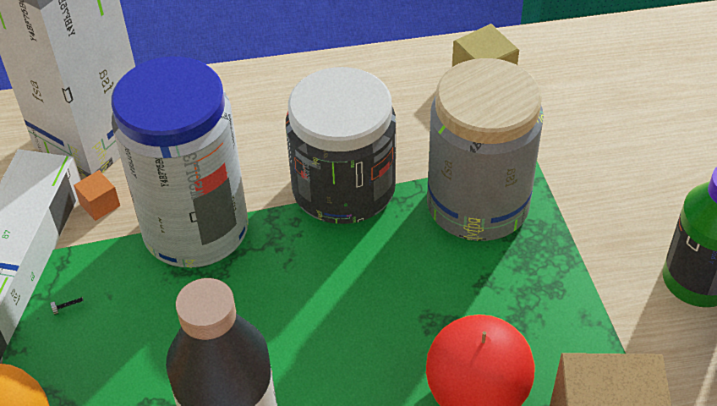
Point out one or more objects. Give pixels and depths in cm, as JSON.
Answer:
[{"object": "bottle", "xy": [217, 352], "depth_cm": 58.3}]

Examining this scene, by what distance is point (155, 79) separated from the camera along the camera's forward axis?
73.4 centimetres

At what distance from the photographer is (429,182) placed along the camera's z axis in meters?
0.817

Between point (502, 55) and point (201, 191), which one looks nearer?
point (201, 191)

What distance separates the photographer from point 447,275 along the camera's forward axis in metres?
0.805

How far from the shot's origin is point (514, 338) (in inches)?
27.52

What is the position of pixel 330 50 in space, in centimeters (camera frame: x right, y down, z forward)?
(-2.5, -13.4, 96.8)

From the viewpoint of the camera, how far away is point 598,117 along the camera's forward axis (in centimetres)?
90.8

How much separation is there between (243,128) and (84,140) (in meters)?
0.133

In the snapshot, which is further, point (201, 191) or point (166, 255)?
point (166, 255)

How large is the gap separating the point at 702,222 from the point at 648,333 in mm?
92

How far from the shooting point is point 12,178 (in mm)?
827

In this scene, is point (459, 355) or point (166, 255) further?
point (166, 255)

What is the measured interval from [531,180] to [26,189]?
14.68 inches

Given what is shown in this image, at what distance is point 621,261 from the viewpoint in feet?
2.668

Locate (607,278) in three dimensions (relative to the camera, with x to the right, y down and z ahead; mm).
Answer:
(182, 55, 804)

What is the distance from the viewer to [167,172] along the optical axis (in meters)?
0.727

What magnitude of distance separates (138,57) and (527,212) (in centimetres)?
167.4
